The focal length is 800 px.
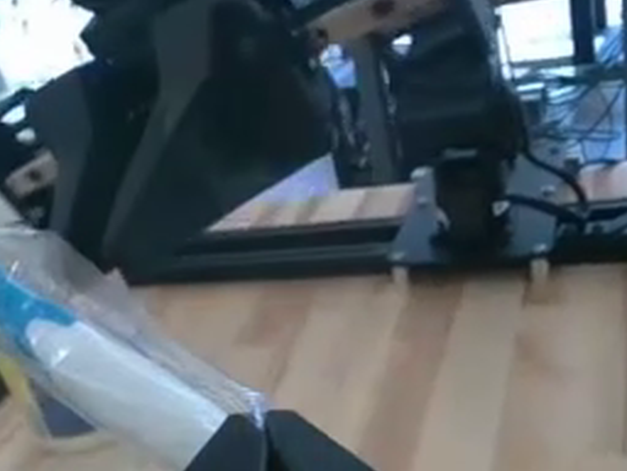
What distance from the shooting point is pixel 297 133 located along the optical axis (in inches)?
9.17

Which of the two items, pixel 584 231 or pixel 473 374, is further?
pixel 584 231

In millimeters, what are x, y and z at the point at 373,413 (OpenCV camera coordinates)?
(38, 117, 526)

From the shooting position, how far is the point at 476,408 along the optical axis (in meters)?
0.512

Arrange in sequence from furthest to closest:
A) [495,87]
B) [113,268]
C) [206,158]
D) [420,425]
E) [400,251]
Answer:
[400,251] > [495,87] > [420,425] > [206,158] > [113,268]

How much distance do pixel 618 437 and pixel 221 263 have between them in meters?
0.395

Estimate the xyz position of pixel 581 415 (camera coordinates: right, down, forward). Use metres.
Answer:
(0.155, 0.107, 0.486)

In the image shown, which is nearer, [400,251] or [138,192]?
[138,192]

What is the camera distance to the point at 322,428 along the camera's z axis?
20.58 inches

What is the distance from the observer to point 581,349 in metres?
0.543

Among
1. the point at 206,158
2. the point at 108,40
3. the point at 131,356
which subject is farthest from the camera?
the point at 108,40

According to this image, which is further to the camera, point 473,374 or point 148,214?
point 473,374

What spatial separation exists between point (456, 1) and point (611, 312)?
408 millimetres

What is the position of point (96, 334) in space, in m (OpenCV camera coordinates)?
(-0.037, 0.017, 0.130)

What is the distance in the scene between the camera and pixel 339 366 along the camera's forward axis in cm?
58.2

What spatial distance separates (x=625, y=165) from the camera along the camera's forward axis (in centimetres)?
76.2

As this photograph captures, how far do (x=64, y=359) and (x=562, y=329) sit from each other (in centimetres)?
49.0

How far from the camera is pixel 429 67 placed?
0.594 metres

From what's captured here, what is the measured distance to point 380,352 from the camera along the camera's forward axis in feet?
1.931

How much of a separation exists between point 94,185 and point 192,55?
4.5cm

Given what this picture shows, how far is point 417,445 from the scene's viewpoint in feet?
1.609

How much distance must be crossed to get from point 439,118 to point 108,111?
400 millimetres
